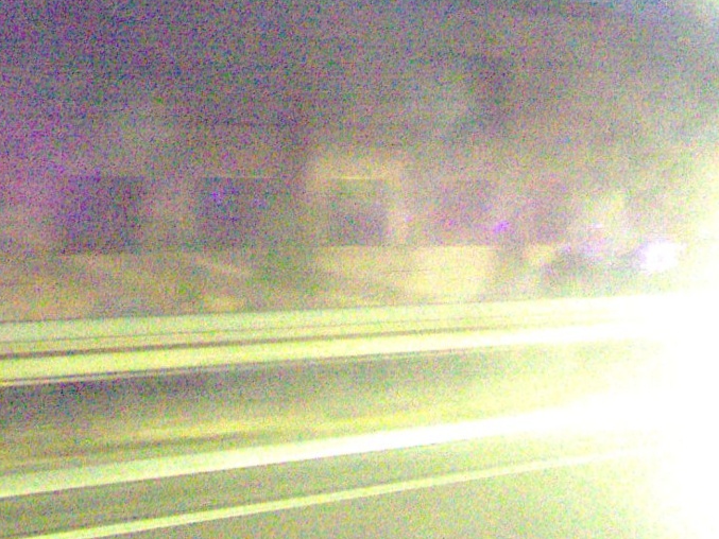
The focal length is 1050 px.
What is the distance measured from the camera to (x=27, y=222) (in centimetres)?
3406

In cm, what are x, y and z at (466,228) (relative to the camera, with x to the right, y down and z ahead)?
(435, -165, 4300)

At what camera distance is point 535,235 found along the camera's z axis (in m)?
45.0

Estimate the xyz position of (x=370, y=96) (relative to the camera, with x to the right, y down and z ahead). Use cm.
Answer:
(42, -647, 4021)

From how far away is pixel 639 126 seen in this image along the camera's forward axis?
158 feet

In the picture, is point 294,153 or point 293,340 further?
point 294,153

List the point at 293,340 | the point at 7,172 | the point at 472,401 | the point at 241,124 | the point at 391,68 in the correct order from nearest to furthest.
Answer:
the point at 293,340 → the point at 472,401 → the point at 7,172 → the point at 241,124 → the point at 391,68

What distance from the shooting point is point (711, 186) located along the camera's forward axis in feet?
162

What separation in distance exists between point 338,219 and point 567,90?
486 inches

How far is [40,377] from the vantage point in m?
5.72

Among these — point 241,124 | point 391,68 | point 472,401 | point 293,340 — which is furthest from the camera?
point 391,68

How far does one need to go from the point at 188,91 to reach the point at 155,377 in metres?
31.4

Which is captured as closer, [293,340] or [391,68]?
[293,340]

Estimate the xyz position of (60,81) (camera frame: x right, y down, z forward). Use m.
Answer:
(-9.99, -6.03, 34.14)

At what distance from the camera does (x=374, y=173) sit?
133ft

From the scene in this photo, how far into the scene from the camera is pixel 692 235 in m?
45.0

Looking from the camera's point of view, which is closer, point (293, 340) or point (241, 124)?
point (293, 340)

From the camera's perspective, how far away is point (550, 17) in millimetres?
44364

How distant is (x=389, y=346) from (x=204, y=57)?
31.1m

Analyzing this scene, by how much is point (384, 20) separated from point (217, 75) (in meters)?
7.37

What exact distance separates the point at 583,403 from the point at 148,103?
29851 millimetres

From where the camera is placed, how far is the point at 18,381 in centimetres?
572

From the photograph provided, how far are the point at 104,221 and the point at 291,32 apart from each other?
968 centimetres
